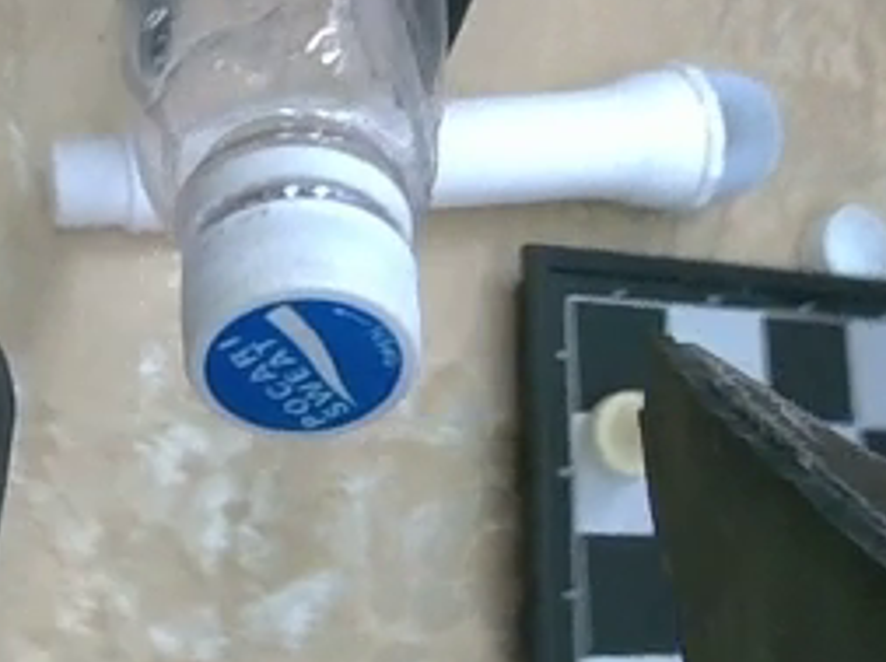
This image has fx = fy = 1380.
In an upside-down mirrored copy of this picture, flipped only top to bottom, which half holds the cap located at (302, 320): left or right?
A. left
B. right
A.
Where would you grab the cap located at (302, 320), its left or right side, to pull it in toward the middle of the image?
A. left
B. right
B.
